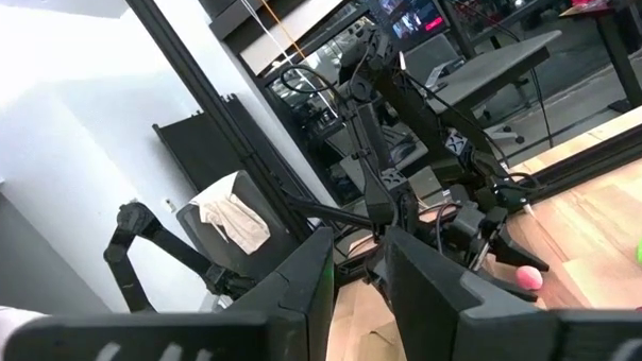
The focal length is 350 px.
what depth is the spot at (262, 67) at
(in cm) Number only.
349.1
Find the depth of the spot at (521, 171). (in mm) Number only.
723
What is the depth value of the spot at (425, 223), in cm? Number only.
51.7
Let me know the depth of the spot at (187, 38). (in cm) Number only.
340.9
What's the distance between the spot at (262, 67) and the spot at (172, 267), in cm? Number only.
207.5
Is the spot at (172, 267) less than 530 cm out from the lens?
yep
